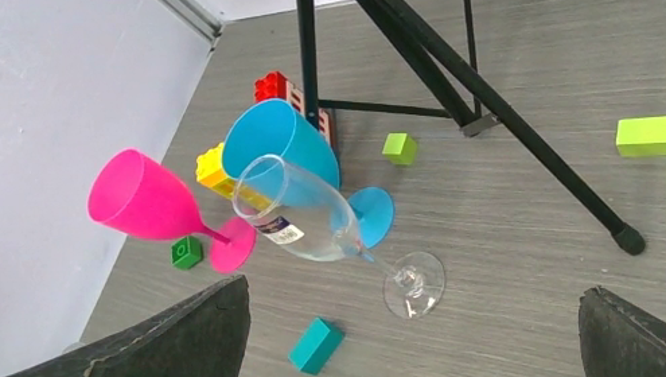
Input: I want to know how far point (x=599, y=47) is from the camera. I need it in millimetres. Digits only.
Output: 543
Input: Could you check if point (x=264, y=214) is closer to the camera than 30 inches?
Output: yes
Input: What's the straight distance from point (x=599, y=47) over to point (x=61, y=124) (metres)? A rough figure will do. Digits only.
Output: 0.74
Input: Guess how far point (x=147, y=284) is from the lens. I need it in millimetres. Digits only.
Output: 813
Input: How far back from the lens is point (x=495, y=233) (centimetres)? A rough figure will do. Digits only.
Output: 52
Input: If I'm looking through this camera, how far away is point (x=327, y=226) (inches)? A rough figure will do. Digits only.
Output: 17
